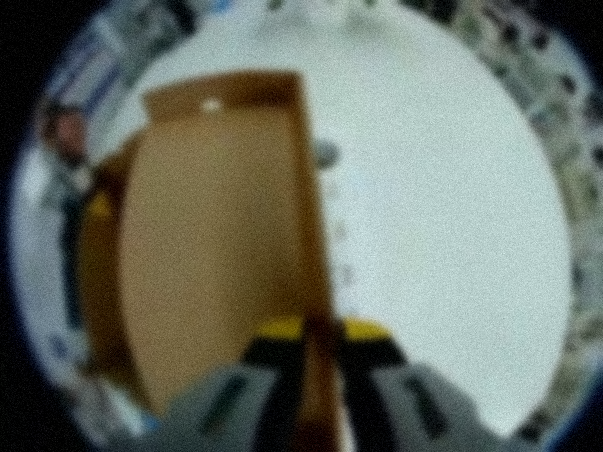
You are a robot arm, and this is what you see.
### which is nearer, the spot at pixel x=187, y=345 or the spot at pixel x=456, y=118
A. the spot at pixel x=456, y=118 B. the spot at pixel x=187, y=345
B

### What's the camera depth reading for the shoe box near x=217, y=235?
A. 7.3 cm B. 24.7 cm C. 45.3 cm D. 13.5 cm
D

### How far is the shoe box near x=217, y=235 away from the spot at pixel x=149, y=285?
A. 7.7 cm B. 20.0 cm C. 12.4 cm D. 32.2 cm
A

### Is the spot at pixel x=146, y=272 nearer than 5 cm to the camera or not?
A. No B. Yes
A

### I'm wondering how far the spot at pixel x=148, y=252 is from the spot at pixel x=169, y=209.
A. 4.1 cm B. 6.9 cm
A

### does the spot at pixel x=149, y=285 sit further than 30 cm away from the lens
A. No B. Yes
A

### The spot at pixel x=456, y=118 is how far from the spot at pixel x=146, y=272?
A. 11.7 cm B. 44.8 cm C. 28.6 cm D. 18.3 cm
B

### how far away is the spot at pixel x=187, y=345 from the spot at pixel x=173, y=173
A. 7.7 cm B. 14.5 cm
B

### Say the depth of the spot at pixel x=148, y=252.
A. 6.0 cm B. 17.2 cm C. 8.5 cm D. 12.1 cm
D

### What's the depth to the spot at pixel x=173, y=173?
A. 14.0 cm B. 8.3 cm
A

